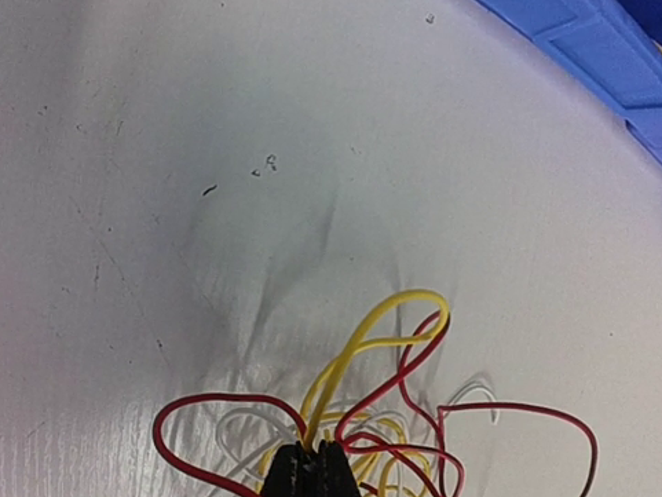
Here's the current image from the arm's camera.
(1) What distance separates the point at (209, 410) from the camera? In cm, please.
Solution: 13.2 centimetres
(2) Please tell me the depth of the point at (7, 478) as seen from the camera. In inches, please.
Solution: 4.1 inches
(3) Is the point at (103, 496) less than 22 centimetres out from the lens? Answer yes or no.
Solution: yes
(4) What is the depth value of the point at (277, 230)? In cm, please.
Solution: 13.6 centimetres
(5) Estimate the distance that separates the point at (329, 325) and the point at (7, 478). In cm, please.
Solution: 11.2 centimetres
